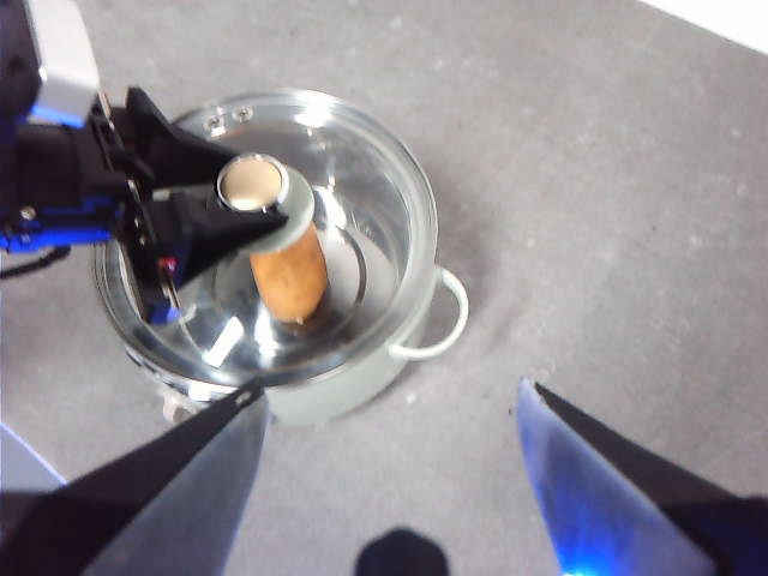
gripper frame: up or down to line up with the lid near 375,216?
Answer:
It's down in the gripper's frame.
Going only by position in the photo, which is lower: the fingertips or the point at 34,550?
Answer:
The point at 34,550 is lower in the photo.
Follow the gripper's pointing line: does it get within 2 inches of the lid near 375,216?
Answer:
yes
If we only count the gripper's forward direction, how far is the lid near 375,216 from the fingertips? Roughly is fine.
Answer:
Around 32 centimetres to go.
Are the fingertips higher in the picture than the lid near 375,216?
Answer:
No.
